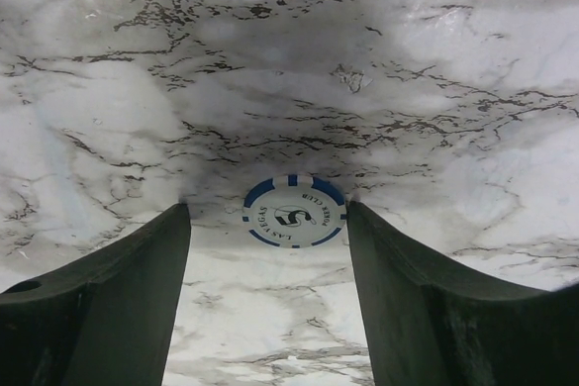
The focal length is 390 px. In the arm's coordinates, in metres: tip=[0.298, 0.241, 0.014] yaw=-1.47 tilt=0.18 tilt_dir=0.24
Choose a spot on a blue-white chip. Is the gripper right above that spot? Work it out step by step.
Blue-white chip: pixel (289, 211)
Going straight down, the gripper lands at: (268, 210)
Gap right in the picture ≈ 0.008 m
Gap up in the picture ≈ 0.001 m
Picture right, in the arm's axes = (cos(yaw), sin(yaw)) = (cos(-1.47), sin(-1.47)) = (0.101, -0.995)
Picture up, in the arm's axes = (-sin(yaw), cos(yaw)) = (0.995, 0.101)
Move = gap right * picture right + gap up * picture up = 0.008 * (0.101, -0.995) + 0.001 * (0.995, 0.101) = (0.002, -0.008) m
New position = tip + move = (0.298, 0.241) + (0.002, -0.008) = (0.300, 0.233) m
Distance to move = sqrt(0.002^2 + (-0.008)^2) = 0.008 m
Lined up (within 0.02 m)? 0.008 < 0.02, so yes
